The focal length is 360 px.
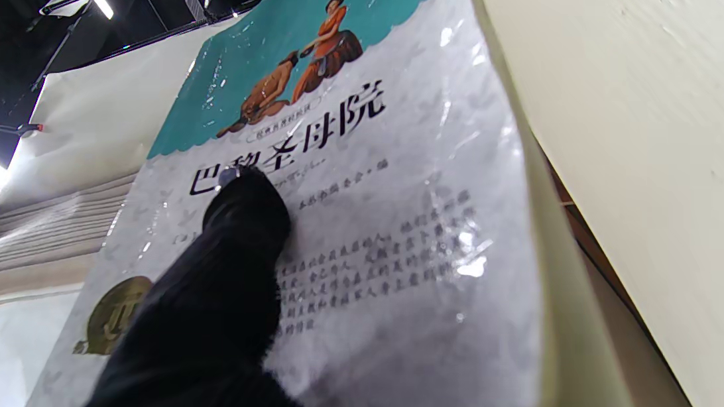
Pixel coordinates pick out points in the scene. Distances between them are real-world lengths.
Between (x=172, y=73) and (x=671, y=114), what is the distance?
874mm

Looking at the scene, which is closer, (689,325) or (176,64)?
(689,325)

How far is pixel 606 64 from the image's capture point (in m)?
0.38

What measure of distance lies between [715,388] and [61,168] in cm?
103.3

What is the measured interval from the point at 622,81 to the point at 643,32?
4.6 centimetres

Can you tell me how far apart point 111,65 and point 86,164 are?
287 mm

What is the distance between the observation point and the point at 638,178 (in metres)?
0.37

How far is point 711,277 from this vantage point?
12.39 inches

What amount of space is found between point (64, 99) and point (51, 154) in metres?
0.16

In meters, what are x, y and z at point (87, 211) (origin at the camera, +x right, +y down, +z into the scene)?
(-0.518, 0.015, 0.641)

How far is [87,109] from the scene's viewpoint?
77.7 centimetres

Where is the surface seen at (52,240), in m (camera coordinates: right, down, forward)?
(-0.561, 0.066, 0.606)

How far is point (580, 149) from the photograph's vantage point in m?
0.45

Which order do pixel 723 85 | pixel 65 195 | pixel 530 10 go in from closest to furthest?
pixel 723 85 → pixel 530 10 → pixel 65 195

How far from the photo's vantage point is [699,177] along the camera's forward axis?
12.04 inches

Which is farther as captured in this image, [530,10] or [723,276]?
[530,10]

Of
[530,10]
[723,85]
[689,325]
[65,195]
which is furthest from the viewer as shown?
[65,195]

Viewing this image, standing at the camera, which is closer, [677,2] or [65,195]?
[677,2]

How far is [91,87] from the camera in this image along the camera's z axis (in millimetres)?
809

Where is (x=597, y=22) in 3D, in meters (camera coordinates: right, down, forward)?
(0.228, -0.176, 0.378)

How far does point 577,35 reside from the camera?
41.1cm

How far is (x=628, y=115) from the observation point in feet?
1.21

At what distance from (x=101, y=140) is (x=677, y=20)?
90.6 cm
